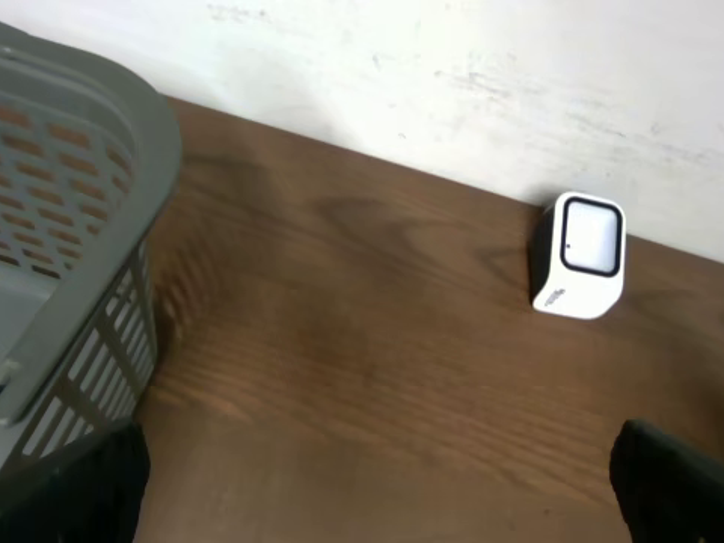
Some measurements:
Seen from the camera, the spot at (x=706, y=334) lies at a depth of 59.3 cm.
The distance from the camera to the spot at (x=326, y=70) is 54.4 cm.
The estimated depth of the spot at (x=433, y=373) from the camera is 50.4 cm.
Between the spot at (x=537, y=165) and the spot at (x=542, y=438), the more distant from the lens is the spot at (x=537, y=165).
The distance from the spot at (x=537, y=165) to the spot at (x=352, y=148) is 23.2 cm.
